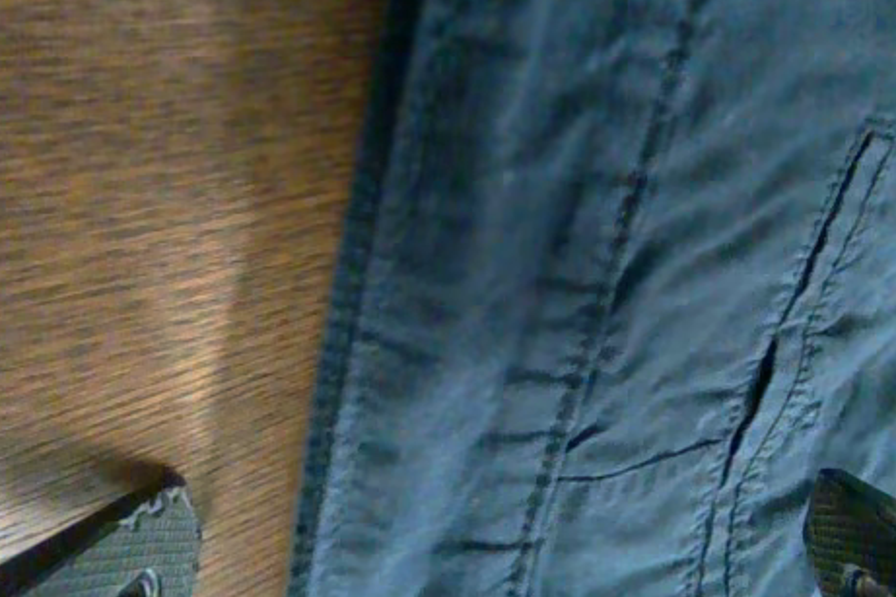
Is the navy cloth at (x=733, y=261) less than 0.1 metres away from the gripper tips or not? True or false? True.
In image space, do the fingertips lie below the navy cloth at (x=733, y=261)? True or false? True.
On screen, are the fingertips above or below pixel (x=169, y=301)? Below.
